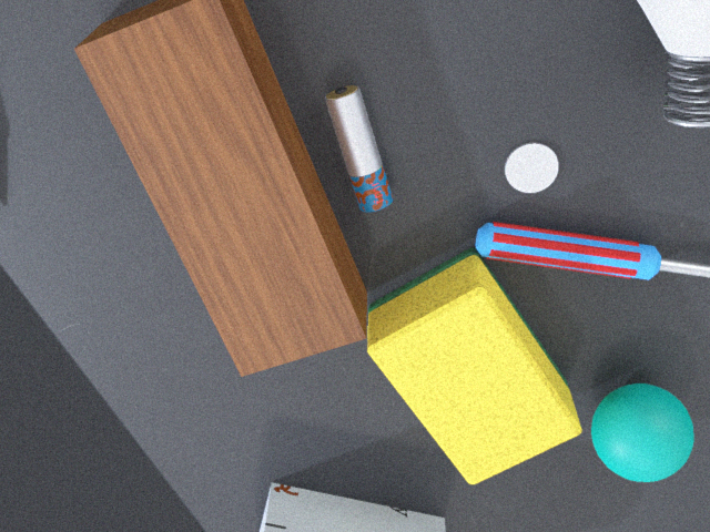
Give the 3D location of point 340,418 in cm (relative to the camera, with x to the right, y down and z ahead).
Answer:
(-0.7, 7.3, 45.6)

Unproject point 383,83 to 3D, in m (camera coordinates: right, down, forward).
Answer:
(0.011, -0.072, 0.380)

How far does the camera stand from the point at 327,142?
0.392m

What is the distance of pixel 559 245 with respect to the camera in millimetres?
396

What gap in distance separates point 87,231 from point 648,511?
30.1cm

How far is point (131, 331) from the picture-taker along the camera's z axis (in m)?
0.436

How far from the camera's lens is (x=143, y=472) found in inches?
44.01

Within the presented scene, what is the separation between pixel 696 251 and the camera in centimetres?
41.1

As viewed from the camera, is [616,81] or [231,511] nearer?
[616,81]

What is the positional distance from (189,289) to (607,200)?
0.184 meters

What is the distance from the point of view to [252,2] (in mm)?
367

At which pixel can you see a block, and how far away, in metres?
[229, 177], 0.359 metres

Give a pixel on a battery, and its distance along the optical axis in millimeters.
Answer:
(358, 147), 378 millimeters

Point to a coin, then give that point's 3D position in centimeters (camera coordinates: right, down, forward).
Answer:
(531, 167), at (7.2, -4.0, 39.3)

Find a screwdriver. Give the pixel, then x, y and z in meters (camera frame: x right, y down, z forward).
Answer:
(596, 255), at (0.099, -0.004, 0.397)

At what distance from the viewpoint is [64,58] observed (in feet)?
1.240

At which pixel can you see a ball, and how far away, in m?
[642,432], 0.408 m

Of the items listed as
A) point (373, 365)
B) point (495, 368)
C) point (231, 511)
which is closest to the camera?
point (495, 368)

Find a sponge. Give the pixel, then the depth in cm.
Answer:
(472,368), 39.6 cm

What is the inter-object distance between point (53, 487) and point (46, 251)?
603mm

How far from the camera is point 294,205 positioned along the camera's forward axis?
0.363 meters

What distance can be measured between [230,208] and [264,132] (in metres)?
0.034
